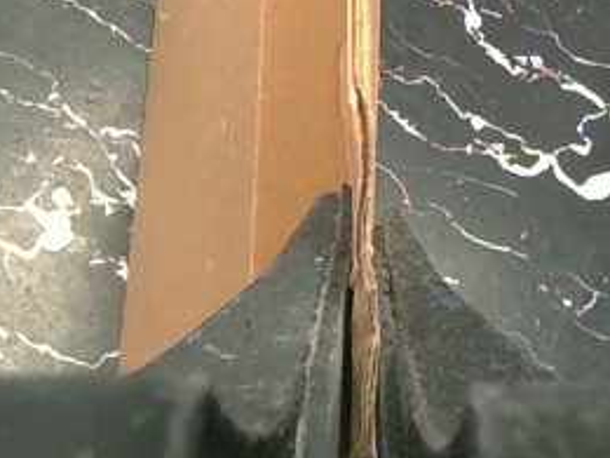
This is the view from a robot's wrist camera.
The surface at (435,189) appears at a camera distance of 0.418 metres.
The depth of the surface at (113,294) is 0.363 metres.
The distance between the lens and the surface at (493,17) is 0.456 metres.
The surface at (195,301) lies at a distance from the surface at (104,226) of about 0.112 metres.
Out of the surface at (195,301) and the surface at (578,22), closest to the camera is the surface at (195,301).
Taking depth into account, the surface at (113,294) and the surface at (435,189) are 0.149 metres apart.
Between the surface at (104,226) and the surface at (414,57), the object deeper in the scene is the surface at (414,57).
